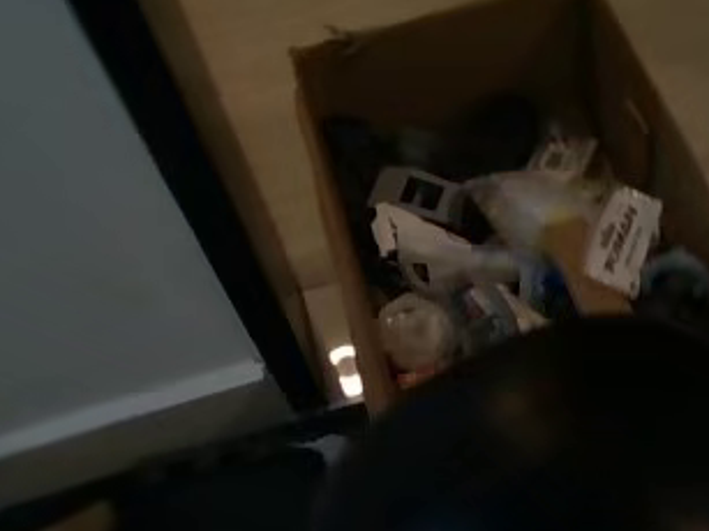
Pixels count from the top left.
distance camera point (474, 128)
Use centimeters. 90.9 centimeters
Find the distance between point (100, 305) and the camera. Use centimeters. 65.5 centimeters
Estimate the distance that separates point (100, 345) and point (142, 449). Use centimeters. 14.0 centimeters
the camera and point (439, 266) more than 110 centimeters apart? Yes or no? No
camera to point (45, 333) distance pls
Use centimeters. 66.6 centimeters
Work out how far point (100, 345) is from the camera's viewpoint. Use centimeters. 69.0 centimeters
